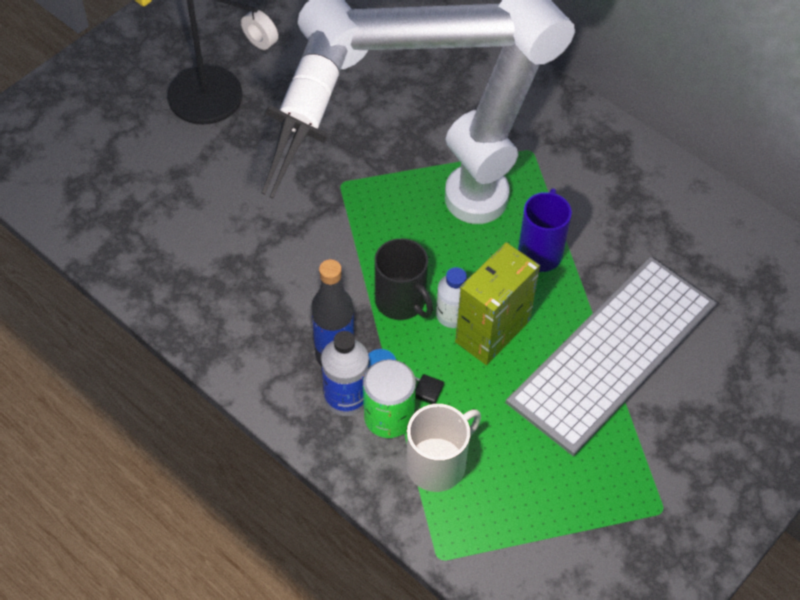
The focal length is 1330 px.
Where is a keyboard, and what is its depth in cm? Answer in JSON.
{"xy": [610, 355], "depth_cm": 202.4}
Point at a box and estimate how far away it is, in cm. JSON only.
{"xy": [496, 303], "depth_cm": 190.7}
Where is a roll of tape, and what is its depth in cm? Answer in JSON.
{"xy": [259, 30], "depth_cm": 207.6}
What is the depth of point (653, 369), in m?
2.017
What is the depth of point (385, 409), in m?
1.883
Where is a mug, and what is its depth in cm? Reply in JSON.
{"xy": [401, 267], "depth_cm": 208.8}
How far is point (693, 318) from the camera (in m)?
2.065
